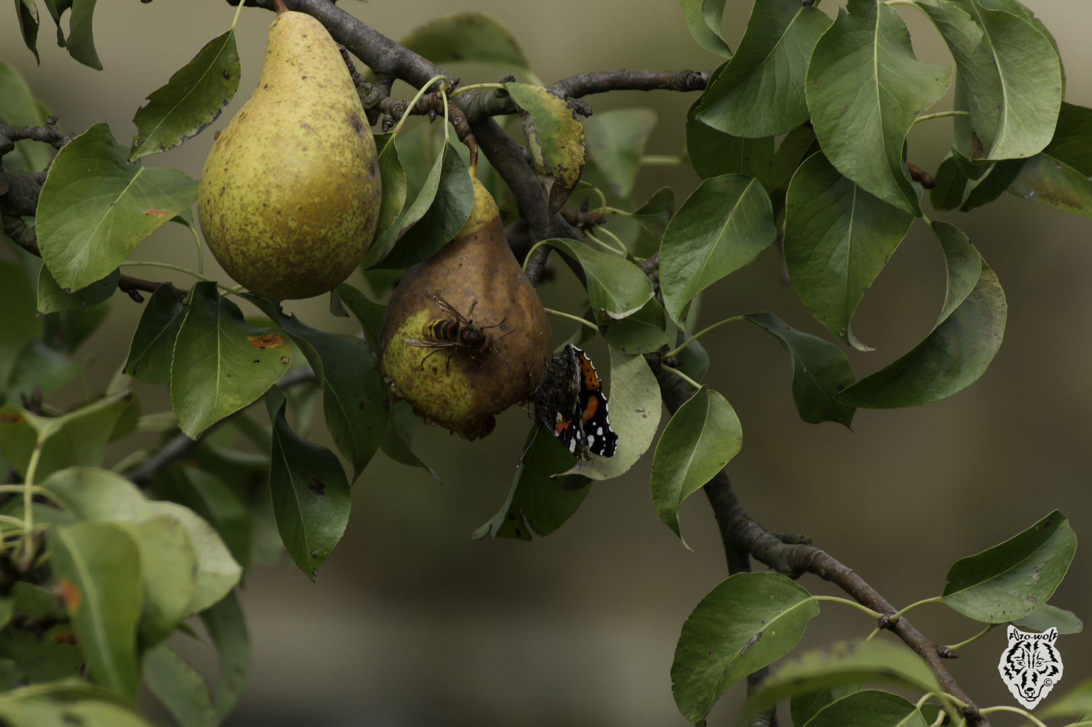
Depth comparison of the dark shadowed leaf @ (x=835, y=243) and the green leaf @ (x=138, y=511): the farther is the dark shadowed leaf.
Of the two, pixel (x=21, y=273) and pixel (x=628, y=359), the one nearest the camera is pixel (x=628, y=359).
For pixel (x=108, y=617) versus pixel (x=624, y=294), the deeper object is pixel (x=624, y=294).
